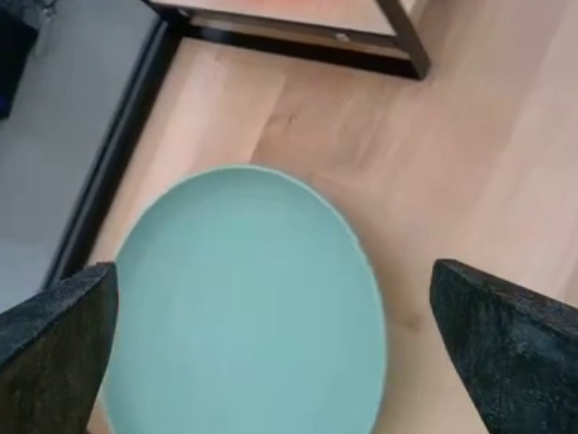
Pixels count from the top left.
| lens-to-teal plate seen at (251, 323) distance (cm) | 29.4 |
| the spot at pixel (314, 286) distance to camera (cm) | 27.8 |
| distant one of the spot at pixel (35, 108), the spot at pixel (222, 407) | spot at pixel (35, 108) |
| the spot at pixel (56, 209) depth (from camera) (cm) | 180.8 |
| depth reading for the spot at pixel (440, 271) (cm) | 10.9 |
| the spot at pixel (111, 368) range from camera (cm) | 31.3 |
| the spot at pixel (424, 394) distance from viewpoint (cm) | 24.7 |
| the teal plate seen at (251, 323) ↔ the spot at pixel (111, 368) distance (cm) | 10.3 |
